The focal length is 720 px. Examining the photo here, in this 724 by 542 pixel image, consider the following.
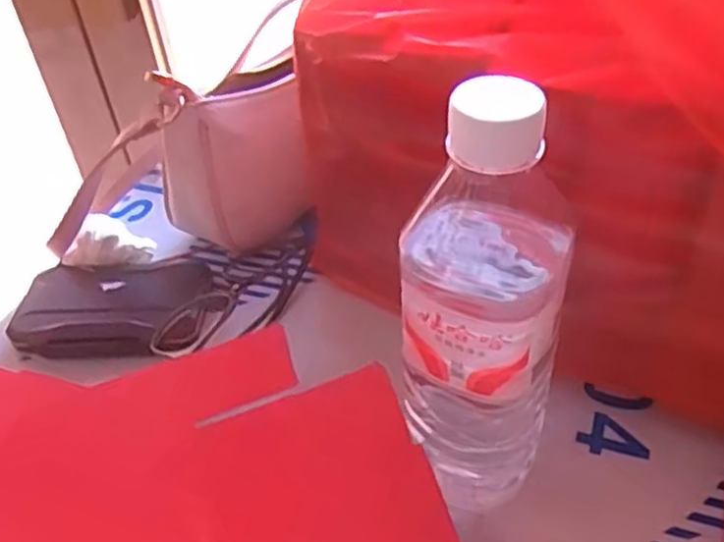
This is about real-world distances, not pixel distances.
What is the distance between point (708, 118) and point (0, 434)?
0.387 meters

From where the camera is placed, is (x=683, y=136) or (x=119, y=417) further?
(x=119, y=417)

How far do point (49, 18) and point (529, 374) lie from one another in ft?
2.414

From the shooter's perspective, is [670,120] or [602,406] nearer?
[670,120]

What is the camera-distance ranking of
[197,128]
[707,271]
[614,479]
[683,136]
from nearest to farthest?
1. [683,136]
2. [707,271]
3. [614,479]
4. [197,128]

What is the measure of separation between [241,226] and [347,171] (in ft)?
0.374

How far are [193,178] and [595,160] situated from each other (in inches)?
10.54

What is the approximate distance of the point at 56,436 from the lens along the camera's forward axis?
1.291 feet

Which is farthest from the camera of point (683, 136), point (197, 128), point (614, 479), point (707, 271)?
point (197, 128)

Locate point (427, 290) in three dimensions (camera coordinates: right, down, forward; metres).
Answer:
(0.025, 0.007, 0.279)

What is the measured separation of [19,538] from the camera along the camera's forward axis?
1.189 feet

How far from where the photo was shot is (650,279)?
370 mm

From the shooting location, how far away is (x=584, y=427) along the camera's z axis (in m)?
0.408

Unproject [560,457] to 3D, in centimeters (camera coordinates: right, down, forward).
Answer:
(10.6, 10.0, 39.3)

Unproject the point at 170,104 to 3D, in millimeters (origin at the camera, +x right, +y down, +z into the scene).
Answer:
(-122, -106, 457)

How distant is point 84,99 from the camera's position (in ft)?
2.816

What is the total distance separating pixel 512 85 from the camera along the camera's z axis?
239mm

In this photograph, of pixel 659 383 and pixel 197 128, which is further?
pixel 197 128

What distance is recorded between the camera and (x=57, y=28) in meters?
0.809

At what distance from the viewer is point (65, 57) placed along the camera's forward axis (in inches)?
32.51

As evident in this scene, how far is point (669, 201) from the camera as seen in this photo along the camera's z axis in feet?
1.100

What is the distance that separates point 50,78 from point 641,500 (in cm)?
78.5
